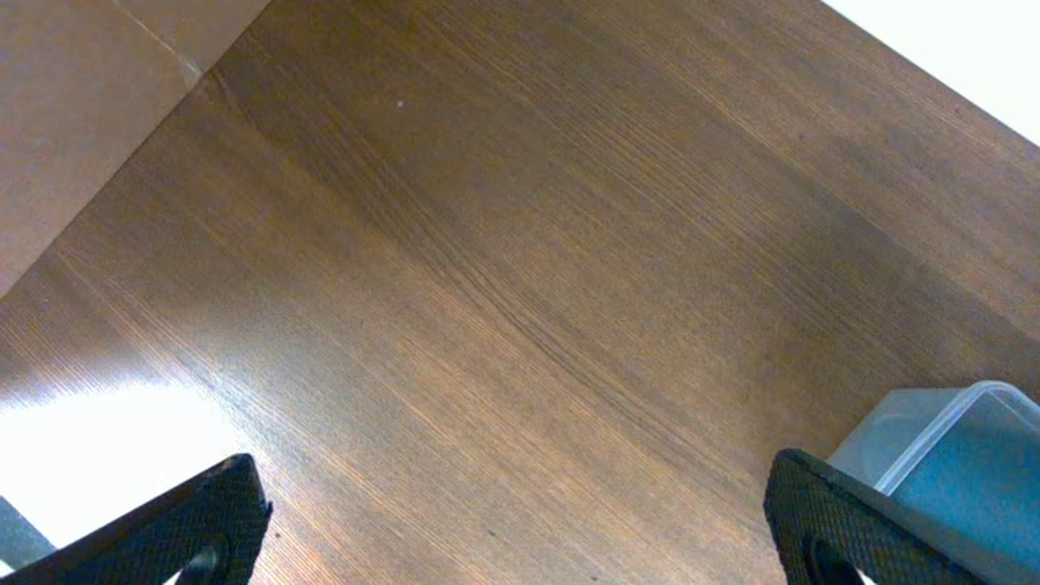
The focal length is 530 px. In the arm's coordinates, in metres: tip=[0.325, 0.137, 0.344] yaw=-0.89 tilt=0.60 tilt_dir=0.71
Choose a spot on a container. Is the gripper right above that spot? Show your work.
Container: pixel (969, 441)
Where the gripper would land: (529, 393)
Offset right in the image ≈ 0.314 m
Offset up in the image ≈ -0.028 m
Image right, in the arm's axes = (cos(yaw), sin(yaw)) = (cos(-0.89), sin(-0.89)) = (0.629, -0.777)
Image up, in the arm's axes = (-sin(yaw), cos(yaw)) = (0.777, 0.629)
Move = offset right × image right + offset up × image up = 0.314 × (0.629, -0.777) + (-0.028) × (0.777, 0.629) = (0.176, -0.262) m
New position = tip + move = (0.325, 0.137) + (0.176, -0.262) = (0.501, -0.125) m
Distance to move = √(0.176² + (-0.262)²) = 0.316 m
Lined up (within 0.02 m)? 0.316 ≥ 0.02, so no
